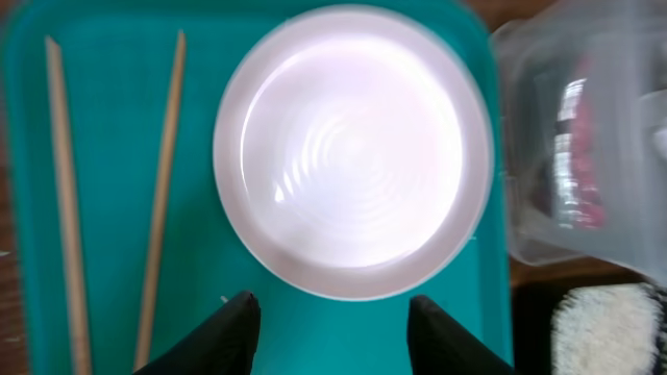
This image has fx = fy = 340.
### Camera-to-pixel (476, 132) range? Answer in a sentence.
In camera coordinates, pixel (476, 132) has a depth of 9.4 inches.

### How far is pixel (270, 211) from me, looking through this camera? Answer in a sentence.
The estimated depth of pixel (270, 211) from the camera is 8.5 inches.

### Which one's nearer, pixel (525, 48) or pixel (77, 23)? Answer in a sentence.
Comparing pixel (525, 48) with pixel (77, 23), the nearer to the camera is pixel (77, 23).

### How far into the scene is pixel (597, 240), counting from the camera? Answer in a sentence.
The depth of pixel (597, 240) is 8.1 inches.

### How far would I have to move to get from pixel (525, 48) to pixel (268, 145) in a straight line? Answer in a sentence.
The estimated distance from pixel (268, 145) to pixel (525, 48) is 7.6 inches.

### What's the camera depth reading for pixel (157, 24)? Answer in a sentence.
The estimated depth of pixel (157, 24) from the camera is 8.0 inches.

